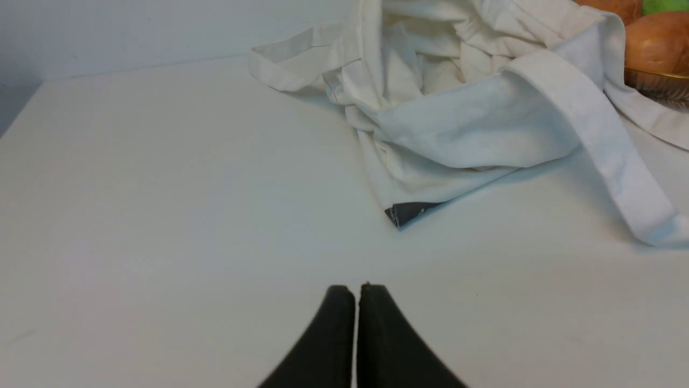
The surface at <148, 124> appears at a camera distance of 45.0 centimetres.
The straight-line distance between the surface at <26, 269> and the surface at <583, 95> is 36.1 centimetres.
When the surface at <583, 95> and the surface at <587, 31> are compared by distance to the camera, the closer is the surface at <583, 95>.
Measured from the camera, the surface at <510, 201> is 33.4 centimetres away.
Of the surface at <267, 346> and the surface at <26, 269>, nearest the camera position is the surface at <267, 346>.
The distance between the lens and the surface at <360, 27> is 34.7 centimetres.
